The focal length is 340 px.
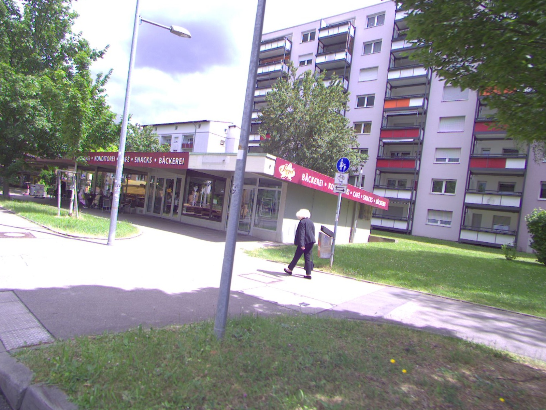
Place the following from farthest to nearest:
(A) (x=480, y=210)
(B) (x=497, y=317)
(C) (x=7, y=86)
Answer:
(A) (x=480, y=210), (C) (x=7, y=86), (B) (x=497, y=317)

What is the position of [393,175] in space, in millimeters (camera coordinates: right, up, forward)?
(12365, 2910, 35008)

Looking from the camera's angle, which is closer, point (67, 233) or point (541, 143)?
point (541, 143)

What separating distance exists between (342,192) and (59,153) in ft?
65.4

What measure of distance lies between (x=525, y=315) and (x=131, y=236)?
10.6 meters

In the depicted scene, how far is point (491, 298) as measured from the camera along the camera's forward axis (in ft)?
24.5

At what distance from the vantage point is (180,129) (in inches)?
2846

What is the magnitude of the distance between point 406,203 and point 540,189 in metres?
9.60

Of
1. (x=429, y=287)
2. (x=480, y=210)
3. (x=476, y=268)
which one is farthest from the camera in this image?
(x=480, y=210)

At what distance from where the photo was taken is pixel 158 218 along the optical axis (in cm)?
2062

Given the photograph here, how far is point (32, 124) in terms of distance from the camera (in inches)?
722

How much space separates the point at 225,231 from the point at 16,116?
12913mm

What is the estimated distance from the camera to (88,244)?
338 inches

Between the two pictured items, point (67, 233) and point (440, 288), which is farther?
point (67, 233)

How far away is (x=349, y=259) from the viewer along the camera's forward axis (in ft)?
38.0

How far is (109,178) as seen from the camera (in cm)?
3608

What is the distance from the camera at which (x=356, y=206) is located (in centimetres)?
2132

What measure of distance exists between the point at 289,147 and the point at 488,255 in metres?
17.0

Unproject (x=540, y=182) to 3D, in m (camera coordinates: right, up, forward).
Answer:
(20.27, 1.61, 26.04)

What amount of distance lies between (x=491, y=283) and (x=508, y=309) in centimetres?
320

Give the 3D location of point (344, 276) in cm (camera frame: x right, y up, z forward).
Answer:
(182, -177, 864)

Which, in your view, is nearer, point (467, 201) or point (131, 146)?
point (467, 201)

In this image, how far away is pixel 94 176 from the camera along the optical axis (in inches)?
1220
